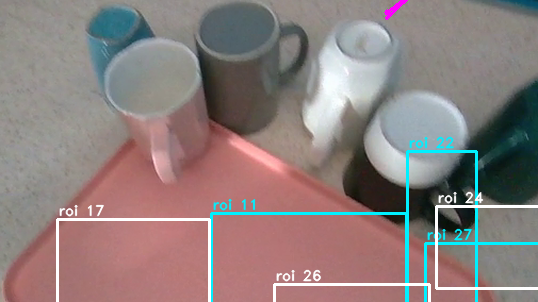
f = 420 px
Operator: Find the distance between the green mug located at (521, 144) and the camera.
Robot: 32.8 cm
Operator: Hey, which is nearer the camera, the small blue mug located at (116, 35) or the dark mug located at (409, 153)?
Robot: the dark mug
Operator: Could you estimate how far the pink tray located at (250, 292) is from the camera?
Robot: 37.7 cm
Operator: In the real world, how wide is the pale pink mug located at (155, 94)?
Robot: 7.3 cm
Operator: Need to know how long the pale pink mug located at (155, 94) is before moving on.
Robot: 12.0 cm
